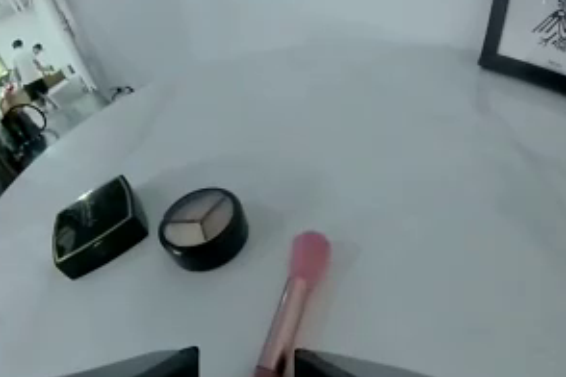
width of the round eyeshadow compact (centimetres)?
4.8 centimetres

